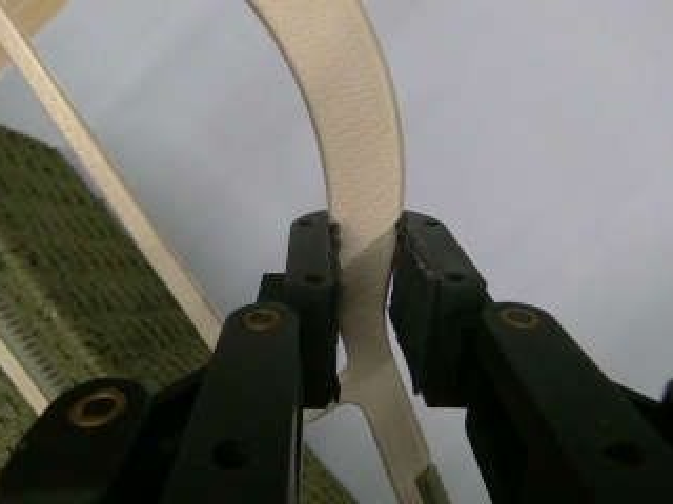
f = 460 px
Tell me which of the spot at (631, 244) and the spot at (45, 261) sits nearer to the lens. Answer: the spot at (45, 261)
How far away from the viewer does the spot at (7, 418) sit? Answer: ~296 millimeters
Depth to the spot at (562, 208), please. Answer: ~277 millimeters
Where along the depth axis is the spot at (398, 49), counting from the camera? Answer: ~290 millimeters
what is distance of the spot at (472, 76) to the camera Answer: ~285 millimeters
